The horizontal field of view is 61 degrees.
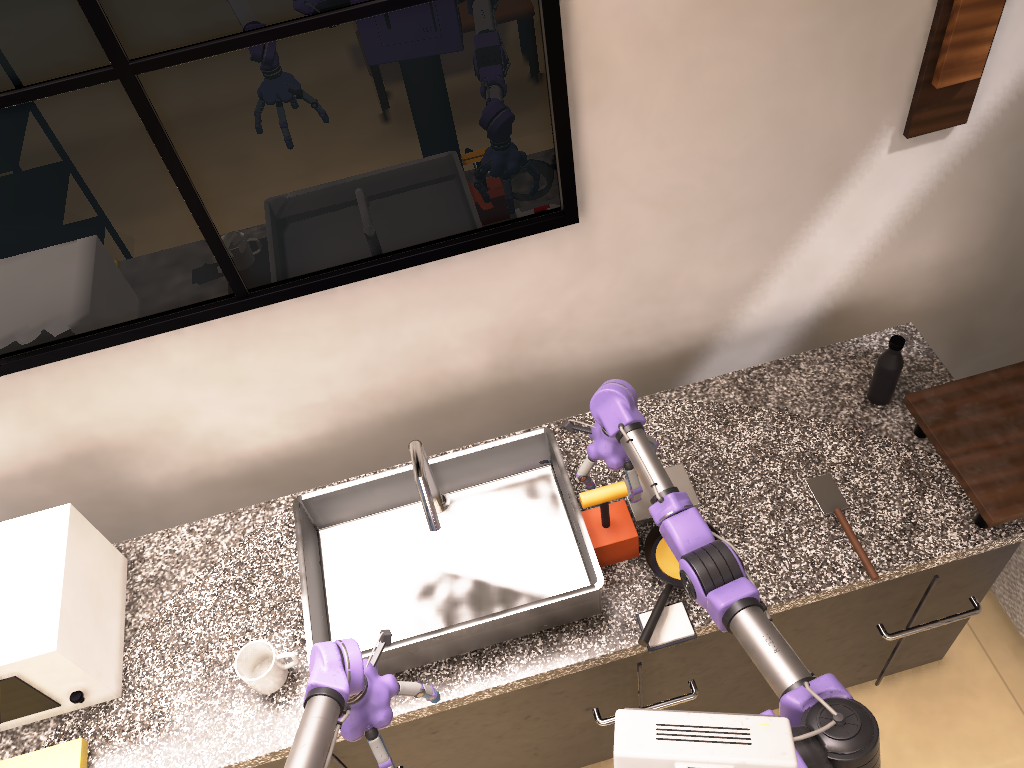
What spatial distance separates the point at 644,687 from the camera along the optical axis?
2200 mm

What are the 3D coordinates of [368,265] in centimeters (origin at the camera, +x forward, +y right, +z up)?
(205.8, -33.8, 27.9)

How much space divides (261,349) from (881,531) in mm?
1553

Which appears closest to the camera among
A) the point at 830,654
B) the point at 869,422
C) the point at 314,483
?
the point at 869,422

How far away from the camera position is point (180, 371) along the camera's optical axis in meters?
2.206

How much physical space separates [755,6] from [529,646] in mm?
1450

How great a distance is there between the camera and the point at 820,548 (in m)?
1.985

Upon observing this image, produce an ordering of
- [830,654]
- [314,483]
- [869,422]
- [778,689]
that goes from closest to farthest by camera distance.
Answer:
[778,689] < [869,422] < [830,654] < [314,483]

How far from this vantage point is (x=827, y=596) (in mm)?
1952

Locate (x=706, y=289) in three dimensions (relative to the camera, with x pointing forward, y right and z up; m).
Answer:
(2.452, 0.546, 0.265)

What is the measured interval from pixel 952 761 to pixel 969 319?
136.8cm

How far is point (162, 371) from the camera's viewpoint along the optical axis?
2.191m

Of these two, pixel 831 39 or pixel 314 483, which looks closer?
pixel 831 39

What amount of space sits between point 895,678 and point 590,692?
1.095m

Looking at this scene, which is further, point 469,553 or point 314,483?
point 314,483

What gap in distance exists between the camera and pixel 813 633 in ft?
7.223

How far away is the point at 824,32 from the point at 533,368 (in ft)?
3.729

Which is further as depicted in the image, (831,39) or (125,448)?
(125,448)

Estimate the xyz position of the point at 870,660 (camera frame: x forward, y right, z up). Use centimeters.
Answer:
(248.5, 102.0, -78.6)

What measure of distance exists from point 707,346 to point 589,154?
869mm

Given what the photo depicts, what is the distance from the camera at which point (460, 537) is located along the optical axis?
2110 mm

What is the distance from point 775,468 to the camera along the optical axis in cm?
212.8

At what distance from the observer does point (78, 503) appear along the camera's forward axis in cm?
249.3
